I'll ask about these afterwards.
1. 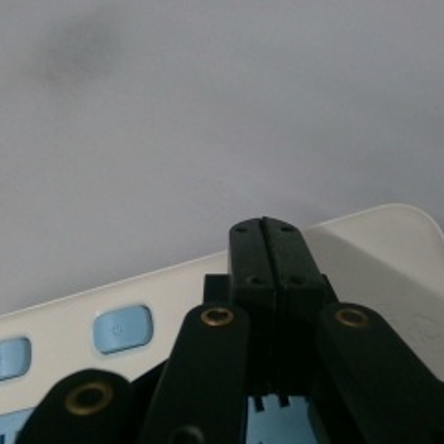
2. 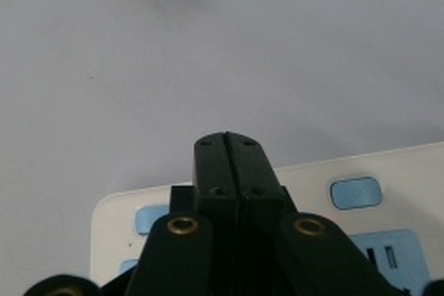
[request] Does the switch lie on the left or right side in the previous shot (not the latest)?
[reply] Left.
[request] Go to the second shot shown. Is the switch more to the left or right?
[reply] Right.
